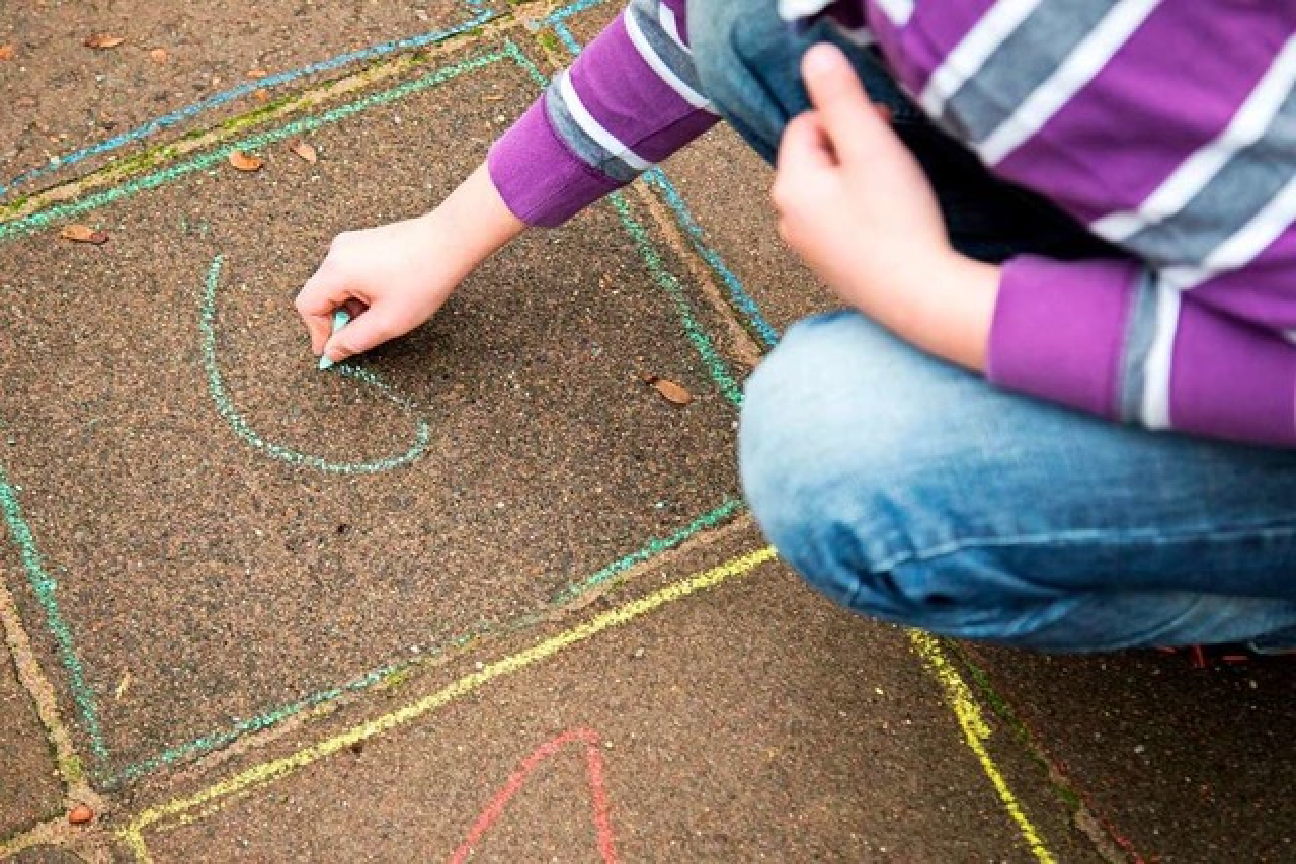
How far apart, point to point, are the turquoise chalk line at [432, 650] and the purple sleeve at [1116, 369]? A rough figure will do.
0.4 meters.

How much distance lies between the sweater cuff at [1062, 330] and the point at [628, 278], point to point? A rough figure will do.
0.5 meters.

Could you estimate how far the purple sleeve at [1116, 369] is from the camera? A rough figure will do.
1.0 meters.

